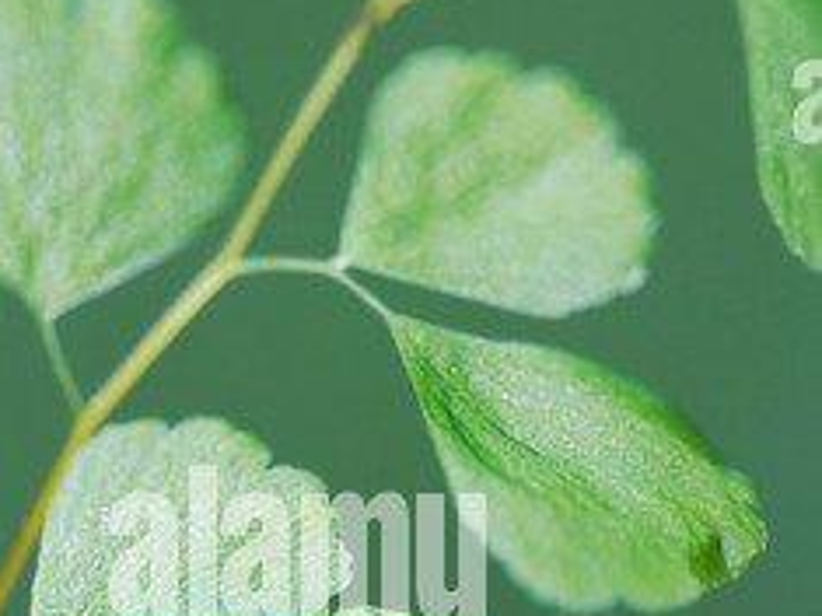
What's the end-to-end length of the out-of-focus leaf at (x=582, y=474) in cm? Return JSON.
Answer: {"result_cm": 1.0}
Checking: how far is the curved stem at (x=61, y=365) from my camera right now in cm? Return JSON.
Answer: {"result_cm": 6.4}
If you stretched a string from the out-of-focus leaf at (x=582, y=474) straight to the curved stem at (x=61, y=365), how long would it be in cm? Return JSON.
Answer: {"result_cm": 1.4}
What's the depth of the out-of-focus leaf at (x=582, y=474) in this frame in cm? Return JSON.
Answer: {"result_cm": 6.1}
